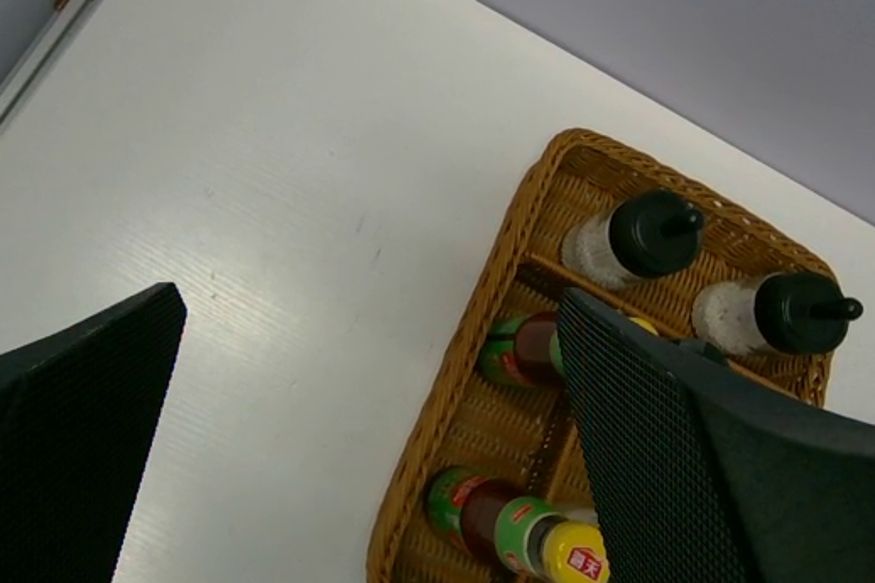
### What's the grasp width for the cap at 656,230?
2.6 in

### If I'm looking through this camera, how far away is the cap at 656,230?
18.3 in

